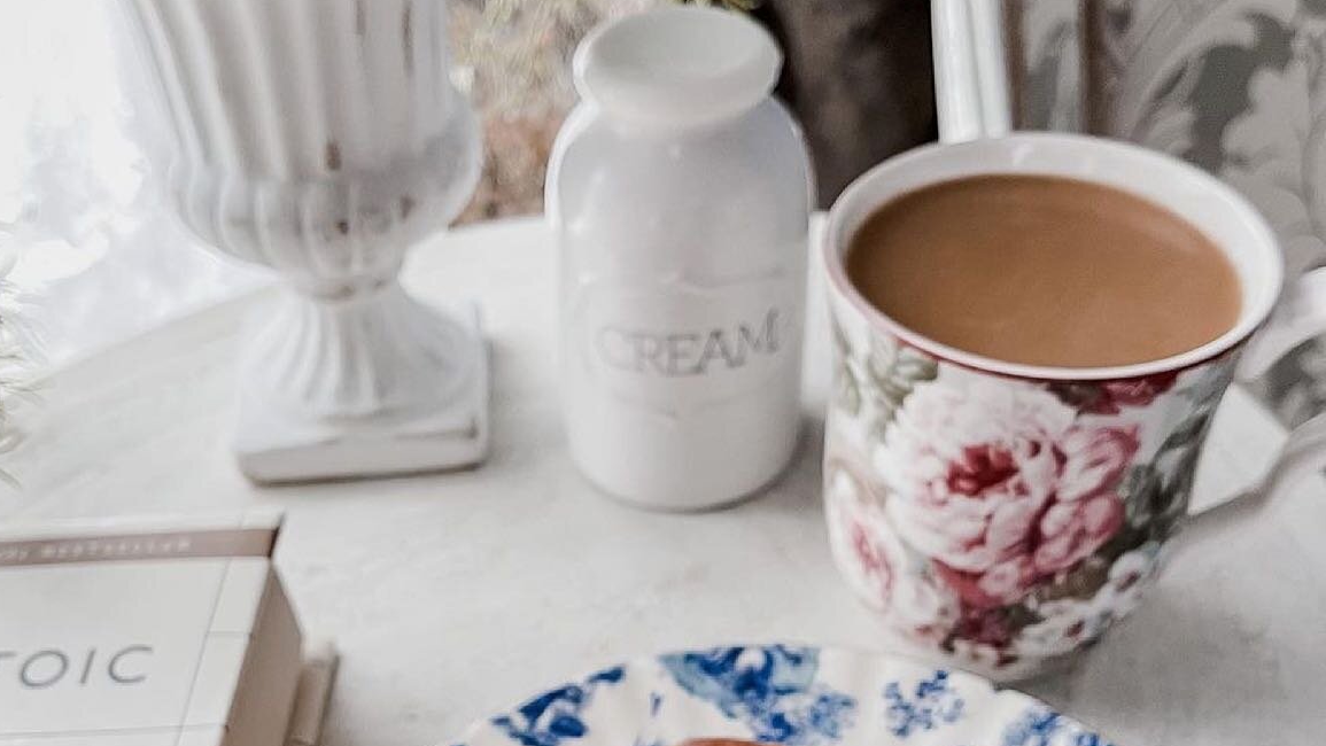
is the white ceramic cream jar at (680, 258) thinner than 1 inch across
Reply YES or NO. NO.
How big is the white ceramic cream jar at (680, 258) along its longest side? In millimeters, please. 108
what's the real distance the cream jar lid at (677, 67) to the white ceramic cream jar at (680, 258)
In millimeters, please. 40
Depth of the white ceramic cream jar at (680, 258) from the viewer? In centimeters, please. 55.7
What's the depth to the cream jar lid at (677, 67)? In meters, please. 0.548
